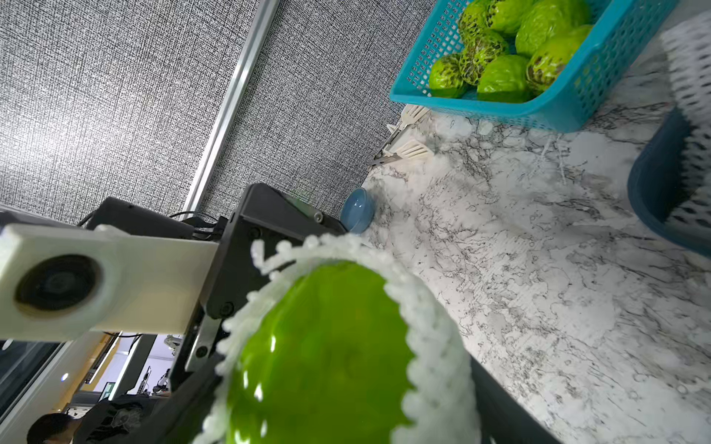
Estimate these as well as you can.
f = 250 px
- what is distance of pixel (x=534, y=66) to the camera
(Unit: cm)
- Around 28.3 cm.
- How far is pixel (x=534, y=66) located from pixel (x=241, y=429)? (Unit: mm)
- Around 389 mm.
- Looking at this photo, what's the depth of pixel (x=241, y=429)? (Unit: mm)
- Around 68 mm.
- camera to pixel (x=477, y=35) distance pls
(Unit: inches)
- Around 15.8 in.
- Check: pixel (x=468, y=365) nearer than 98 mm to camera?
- Yep.
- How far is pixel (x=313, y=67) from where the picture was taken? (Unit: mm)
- Around 650 mm.
